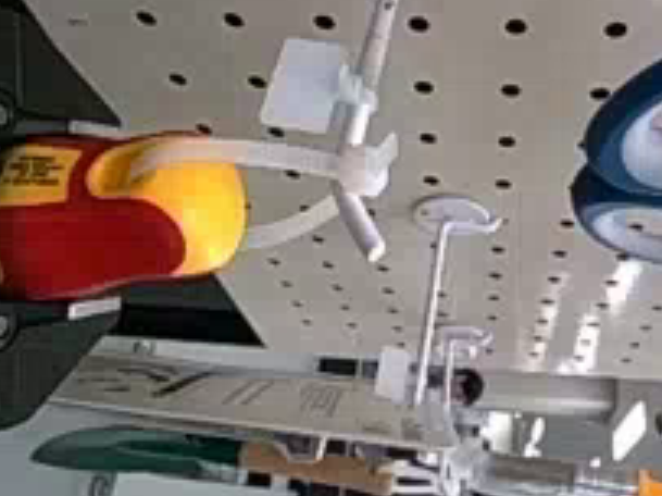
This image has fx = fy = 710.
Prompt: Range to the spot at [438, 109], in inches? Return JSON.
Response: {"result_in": 10}

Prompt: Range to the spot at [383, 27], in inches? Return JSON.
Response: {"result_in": 5}

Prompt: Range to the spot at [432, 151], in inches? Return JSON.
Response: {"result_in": 11}

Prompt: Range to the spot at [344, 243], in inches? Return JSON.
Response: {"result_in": 14}

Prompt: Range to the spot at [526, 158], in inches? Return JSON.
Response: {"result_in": 10}

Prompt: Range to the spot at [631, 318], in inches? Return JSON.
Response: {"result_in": 15}

